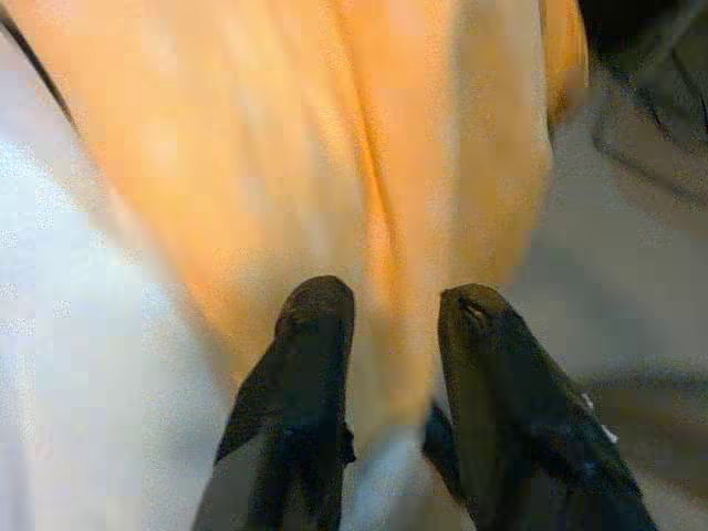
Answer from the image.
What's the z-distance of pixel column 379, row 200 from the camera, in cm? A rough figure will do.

15 cm

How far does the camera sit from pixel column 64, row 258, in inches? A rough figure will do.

5 in

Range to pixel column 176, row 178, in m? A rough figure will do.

0.12 m

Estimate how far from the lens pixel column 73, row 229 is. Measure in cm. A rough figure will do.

12 cm

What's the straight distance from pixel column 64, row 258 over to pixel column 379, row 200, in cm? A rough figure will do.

9 cm

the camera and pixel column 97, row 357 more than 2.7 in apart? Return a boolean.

True

